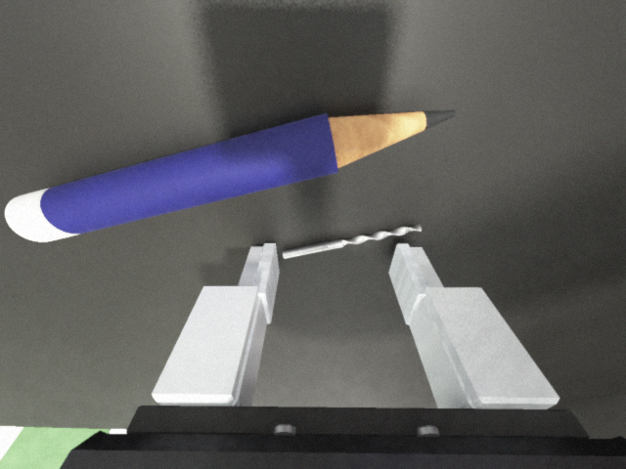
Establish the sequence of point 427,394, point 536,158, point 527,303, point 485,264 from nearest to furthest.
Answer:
point 536,158
point 485,264
point 527,303
point 427,394

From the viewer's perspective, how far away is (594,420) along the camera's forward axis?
34.6 cm

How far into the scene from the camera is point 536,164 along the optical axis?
3.63 inches

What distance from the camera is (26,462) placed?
29.35 inches

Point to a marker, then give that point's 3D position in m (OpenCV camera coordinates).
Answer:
(211,173), at (-0.030, -0.018, 0.070)

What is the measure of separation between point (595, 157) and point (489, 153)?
4.4cm

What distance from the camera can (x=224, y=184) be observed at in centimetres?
7.1

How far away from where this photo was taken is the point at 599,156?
91mm

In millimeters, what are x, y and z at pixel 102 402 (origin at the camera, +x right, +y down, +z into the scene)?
(-222, 177, 244)

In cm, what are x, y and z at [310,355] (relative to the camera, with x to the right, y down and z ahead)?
(-0.2, 10.2, 19.5)

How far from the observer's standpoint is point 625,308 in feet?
0.555

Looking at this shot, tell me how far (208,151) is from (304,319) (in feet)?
0.408

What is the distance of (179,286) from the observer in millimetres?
130

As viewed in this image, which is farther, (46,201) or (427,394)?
(427,394)

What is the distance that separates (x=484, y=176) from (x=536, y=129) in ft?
0.068

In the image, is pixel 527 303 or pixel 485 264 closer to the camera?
pixel 485 264

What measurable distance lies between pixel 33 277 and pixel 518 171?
233 millimetres

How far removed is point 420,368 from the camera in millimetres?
227
